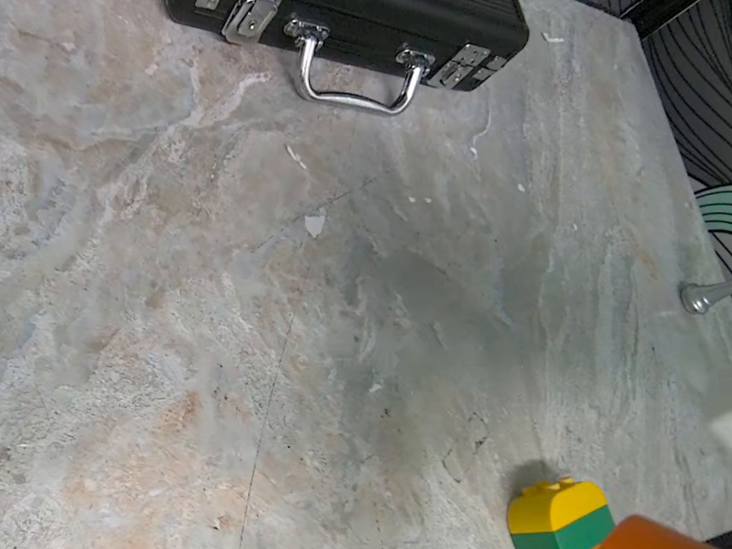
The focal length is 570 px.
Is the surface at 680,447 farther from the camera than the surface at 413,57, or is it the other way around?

surface at 680,447

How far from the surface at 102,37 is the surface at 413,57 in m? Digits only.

0.244

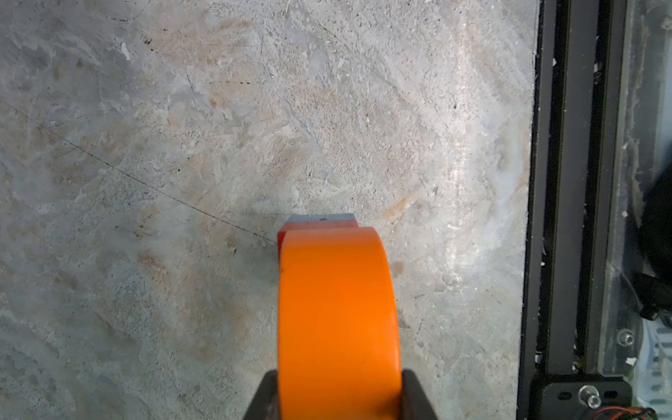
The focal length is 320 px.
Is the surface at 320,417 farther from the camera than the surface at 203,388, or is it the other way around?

surface at 203,388

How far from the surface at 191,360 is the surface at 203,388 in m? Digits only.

0.023

